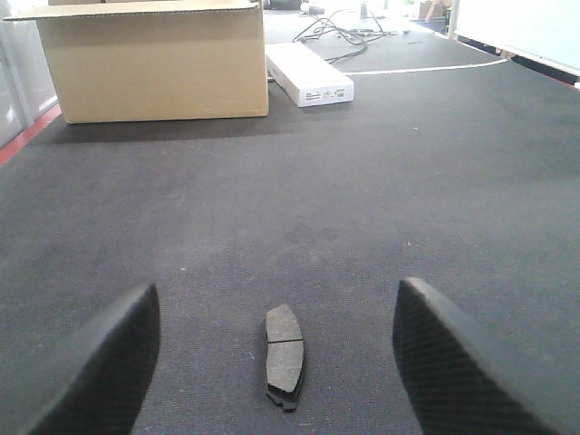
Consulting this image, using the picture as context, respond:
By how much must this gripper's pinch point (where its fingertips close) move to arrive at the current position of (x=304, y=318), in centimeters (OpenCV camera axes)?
(2.6, 9.3, 33.2)

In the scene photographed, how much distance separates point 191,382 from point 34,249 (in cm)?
32.0

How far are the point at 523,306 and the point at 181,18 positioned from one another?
781mm

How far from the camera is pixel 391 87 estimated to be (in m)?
1.191

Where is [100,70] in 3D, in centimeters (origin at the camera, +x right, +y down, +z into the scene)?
(-37.7, -26.7, 95.0)

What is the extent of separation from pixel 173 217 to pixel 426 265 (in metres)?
0.348

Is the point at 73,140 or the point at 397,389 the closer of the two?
the point at 397,389

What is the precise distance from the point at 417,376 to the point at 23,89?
1183 millimetres

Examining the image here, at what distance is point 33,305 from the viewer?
1.602ft

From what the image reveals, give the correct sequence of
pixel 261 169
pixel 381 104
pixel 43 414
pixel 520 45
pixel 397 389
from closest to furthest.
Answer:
pixel 43 414, pixel 397 389, pixel 261 169, pixel 381 104, pixel 520 45

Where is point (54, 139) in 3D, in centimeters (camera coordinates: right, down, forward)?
(-47.0, -12.1, 94.6)

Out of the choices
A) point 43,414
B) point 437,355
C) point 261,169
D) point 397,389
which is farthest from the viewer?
point 261,169

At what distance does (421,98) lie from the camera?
3.596ft

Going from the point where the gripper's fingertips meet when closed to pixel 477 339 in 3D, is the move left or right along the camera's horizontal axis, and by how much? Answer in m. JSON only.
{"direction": "right", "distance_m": 0.038}

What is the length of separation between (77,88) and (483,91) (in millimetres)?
950

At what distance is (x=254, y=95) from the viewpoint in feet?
3.259

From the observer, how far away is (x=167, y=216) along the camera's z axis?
64.3 cm

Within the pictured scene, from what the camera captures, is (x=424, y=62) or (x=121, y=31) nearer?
(x=121, y=31)

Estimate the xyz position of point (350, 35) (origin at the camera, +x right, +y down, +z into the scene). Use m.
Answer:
(0.298, -0.677, 1.891)

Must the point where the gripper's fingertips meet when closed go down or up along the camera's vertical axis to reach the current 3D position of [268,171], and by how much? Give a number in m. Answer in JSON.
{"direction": "up", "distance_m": 0.073}

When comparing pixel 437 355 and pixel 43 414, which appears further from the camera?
pixel 437 355

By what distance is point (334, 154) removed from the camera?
81.3 centimetres

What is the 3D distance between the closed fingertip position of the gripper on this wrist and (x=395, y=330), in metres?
0.032

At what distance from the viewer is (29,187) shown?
750 millimetres

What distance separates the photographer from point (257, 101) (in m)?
1.001

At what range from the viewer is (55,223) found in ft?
2.101

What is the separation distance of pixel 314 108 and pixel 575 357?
2.535ft
